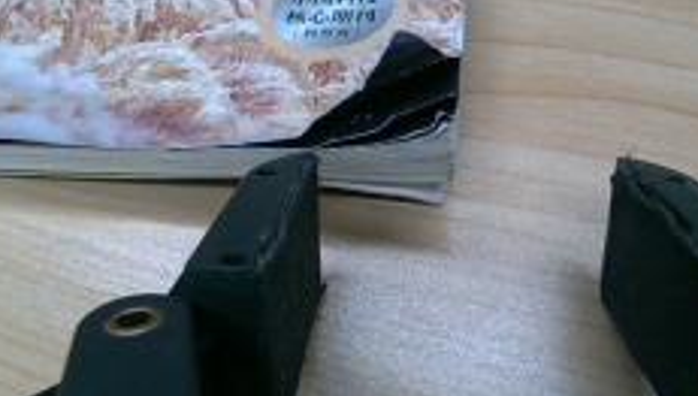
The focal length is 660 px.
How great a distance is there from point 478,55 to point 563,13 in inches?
0.97

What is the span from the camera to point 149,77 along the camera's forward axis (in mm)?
131

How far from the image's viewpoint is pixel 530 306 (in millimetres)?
106

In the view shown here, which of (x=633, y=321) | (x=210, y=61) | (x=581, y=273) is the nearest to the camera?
(x=633, y=321)

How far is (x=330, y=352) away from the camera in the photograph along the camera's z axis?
105mm

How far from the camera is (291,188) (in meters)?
0.09

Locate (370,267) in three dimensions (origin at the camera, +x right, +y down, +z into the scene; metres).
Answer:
(0.004, 0.012, 0.113)

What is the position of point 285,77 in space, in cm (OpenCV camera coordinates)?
(-1.2, -2.3, 12.4)

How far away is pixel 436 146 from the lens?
0.11 metres

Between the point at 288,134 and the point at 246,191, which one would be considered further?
the point at 288,134

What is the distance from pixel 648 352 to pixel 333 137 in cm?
6.0

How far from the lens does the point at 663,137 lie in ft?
0.41

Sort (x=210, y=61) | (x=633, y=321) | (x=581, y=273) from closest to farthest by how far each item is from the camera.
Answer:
(x=633, y=321)
(x=581, y=273)
(x=210, y=61)

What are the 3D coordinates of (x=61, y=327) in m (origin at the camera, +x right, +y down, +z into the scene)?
(-0.046, 0.021, 0.111)

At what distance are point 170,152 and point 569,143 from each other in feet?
0.24

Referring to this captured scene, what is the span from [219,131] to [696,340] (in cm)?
8.5

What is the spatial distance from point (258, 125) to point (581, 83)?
67 millimetres

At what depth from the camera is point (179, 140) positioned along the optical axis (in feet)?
0.40

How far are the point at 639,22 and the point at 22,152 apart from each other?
0.426 feet

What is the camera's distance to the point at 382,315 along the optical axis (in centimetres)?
10.7

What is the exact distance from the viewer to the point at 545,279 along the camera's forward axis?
10.9 centimetres

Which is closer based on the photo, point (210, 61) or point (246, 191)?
point (246, 191)

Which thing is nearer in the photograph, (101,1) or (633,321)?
(633,321)
